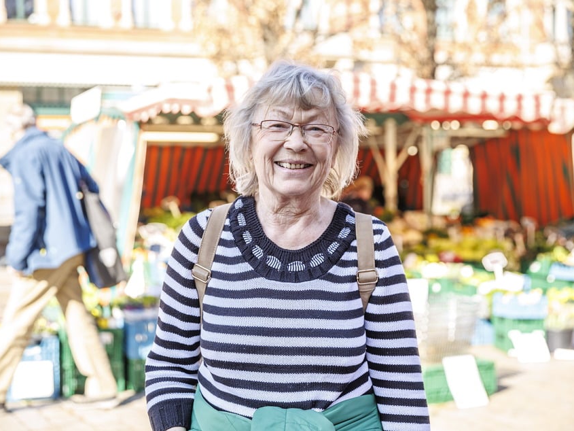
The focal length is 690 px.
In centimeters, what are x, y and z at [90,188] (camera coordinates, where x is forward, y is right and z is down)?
(488, -138, -19)

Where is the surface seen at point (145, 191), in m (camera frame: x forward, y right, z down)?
(14.50, -2.96, -0.51)

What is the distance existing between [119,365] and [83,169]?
151cm

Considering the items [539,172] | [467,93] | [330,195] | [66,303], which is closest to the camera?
[330,195]

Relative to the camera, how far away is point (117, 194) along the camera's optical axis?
8.51 metres

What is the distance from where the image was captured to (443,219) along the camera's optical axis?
39.8ft

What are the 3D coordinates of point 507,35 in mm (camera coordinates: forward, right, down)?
(17021, 5411, -4417)

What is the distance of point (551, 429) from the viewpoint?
4631mm

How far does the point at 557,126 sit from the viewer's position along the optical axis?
8.45m

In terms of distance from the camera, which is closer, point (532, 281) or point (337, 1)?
point (532, 281)

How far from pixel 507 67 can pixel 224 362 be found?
73.2 ft

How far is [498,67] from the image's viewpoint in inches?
865

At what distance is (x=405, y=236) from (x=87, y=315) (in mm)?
5917

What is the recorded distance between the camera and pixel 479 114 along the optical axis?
8252 mm

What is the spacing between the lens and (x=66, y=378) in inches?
201

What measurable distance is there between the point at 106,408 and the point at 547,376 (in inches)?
144

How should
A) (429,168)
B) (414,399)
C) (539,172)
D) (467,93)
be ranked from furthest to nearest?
(539,172) > (429,168) > (467,93) > (414,399)

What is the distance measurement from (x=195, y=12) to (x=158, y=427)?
14281 millimetres

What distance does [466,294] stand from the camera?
7.50 metres

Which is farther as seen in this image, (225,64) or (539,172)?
(225,64)

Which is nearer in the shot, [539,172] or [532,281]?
[532,281]

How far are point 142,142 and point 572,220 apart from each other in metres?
7.40

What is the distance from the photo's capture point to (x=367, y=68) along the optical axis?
21112 mm
